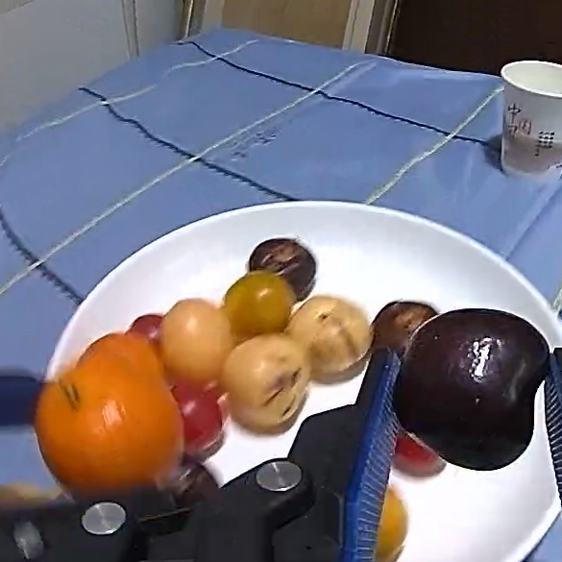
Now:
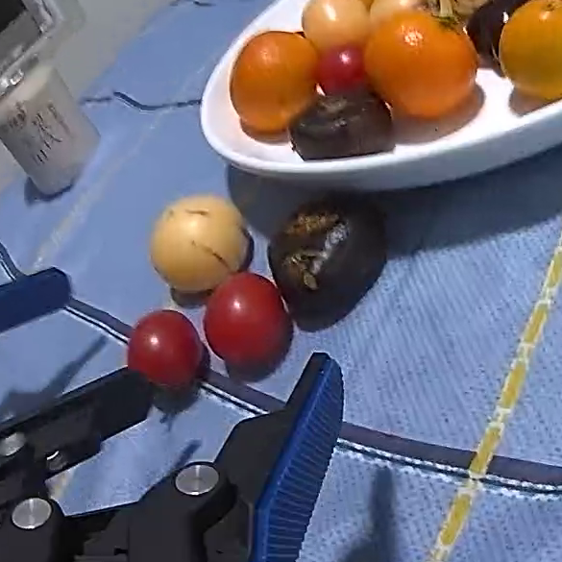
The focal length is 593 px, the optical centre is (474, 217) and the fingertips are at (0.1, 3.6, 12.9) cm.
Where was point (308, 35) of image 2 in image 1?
[164, 350]
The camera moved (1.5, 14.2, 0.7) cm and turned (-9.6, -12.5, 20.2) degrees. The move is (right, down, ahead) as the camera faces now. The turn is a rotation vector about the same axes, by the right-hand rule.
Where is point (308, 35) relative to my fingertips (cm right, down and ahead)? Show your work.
In image 1: (164, 350)
Lens distortion: too large to triangulate
Estimated depth: about 27.1 cm
Right of the camera: about -8.0 cm
Down from the camera: about -8.9 cm
From the fingertips = (right, down, depth) - fingertips = (-8.0, -8.9, 27.1) - (0.1, 3.6, 12.9) = (-8.1, -12.5, 14.2) cm
If I closed now, would that point be between the fingertips? no
